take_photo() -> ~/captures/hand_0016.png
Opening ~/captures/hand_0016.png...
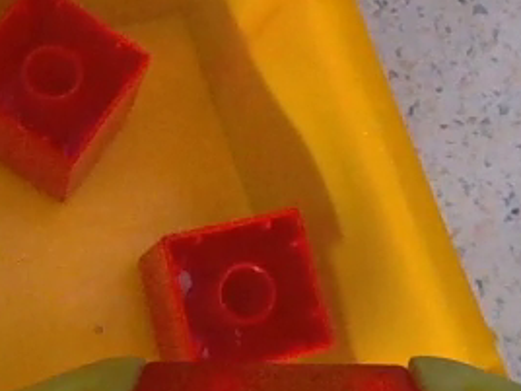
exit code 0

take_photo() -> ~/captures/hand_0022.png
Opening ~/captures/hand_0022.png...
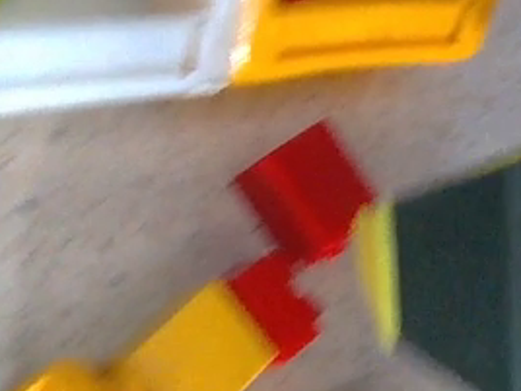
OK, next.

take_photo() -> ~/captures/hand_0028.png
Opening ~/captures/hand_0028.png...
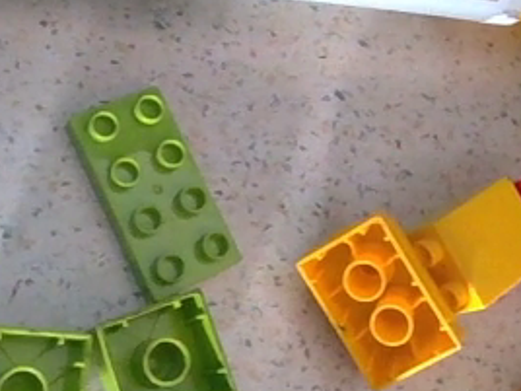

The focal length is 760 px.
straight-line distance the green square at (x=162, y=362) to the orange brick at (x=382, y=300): 0.073 m.
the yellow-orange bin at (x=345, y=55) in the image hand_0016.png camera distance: 0.147 m.
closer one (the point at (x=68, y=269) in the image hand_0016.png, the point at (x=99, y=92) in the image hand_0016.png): The point at (x=99, y=92) in the image hand_0016.png.
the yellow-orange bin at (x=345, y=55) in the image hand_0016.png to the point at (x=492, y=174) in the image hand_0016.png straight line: 0.112 m.
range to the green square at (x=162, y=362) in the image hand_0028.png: 0.219 m.
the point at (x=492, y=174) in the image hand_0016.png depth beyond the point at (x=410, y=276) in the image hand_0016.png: 0.098 m.
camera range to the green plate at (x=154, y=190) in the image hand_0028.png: 0.237 m.
